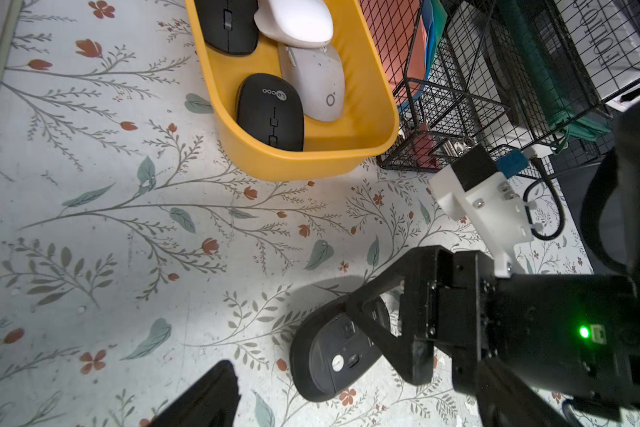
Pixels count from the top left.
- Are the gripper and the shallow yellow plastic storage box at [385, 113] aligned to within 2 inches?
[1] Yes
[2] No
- [2]
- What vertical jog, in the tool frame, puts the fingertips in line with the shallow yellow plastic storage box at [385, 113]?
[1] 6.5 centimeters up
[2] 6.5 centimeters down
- [1]
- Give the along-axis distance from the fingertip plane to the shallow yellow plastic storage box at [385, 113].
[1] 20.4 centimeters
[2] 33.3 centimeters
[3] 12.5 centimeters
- [1]
